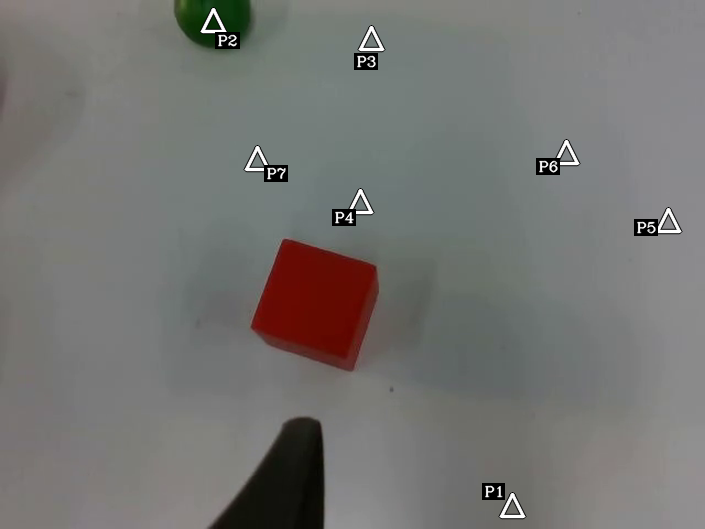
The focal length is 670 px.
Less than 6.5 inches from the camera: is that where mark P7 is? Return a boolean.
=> false
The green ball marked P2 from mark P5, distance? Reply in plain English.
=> A string stretched from the green ball marked P2 to mark P5 would measure 11.2 inches.
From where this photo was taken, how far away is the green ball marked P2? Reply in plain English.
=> The range from the camera to the green ball marked P2 is 15.7 inches.
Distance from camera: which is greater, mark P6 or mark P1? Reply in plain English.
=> Of mark P6 and mark P1, the more remote from the camera is mark P6.
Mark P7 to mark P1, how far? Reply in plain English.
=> The straight-line distance between mark P7 and mark P1 is 9.4 inches.
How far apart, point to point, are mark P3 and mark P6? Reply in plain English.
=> distance from mark P3 to mark P6 is roughly 5.5 inches
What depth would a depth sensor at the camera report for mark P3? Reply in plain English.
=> Relative to the camera, mark P3 sits at a depth of 16.6 inches.
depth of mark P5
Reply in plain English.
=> Mark P5 lies at roughly 14.9 inches from the camera.
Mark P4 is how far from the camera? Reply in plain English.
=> Mark P4 is at a depth of 15.4 inches.
